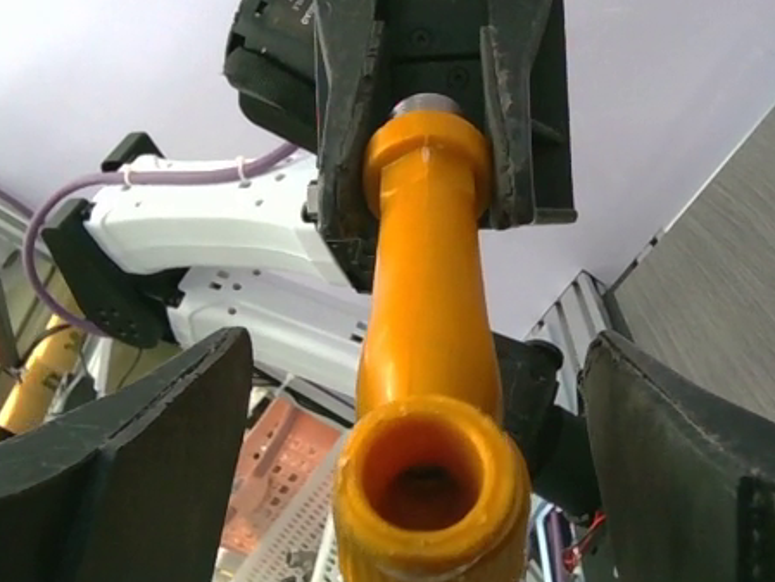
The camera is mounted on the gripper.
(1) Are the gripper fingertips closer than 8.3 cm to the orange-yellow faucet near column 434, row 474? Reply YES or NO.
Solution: YES
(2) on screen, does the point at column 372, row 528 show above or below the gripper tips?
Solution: below
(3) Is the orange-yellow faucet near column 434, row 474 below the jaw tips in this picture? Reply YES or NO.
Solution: YES
